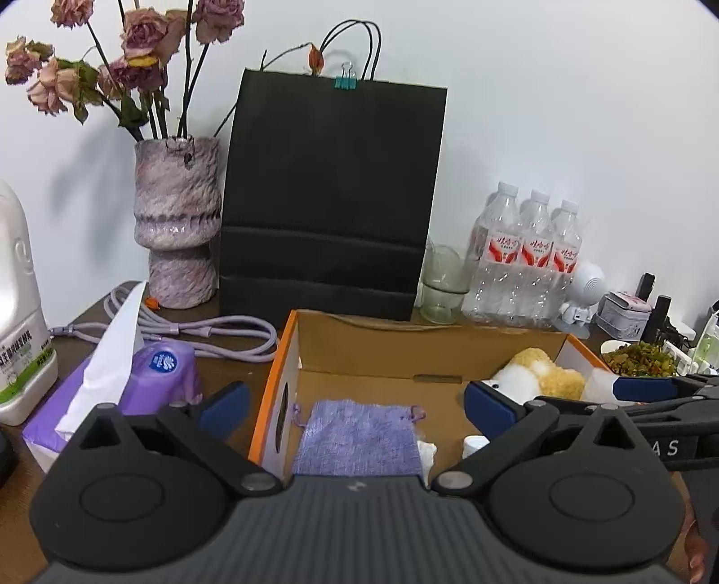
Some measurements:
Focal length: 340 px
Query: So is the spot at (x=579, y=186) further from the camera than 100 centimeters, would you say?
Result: Nope
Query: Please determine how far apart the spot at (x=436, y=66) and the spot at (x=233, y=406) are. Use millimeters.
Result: 516 millimeters
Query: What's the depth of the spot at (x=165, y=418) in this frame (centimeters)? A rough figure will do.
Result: 8 centimeters
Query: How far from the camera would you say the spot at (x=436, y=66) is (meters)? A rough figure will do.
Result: 0.41 meters
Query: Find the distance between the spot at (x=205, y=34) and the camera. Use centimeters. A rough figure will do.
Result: 25 centimeters
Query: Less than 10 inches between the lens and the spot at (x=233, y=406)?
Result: Yep
